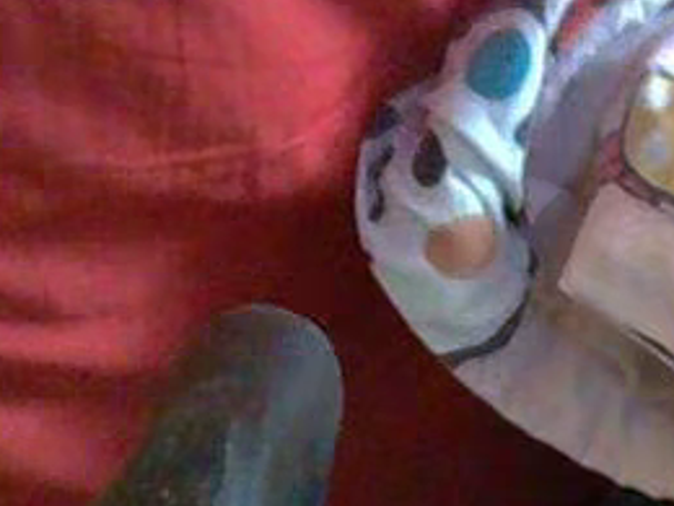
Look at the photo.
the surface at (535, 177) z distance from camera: 40 cm
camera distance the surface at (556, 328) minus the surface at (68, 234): 5 cm
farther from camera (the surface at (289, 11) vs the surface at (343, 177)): The surface at (343, 177)
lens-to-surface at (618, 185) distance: 38 cm
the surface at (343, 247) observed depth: 43 cm
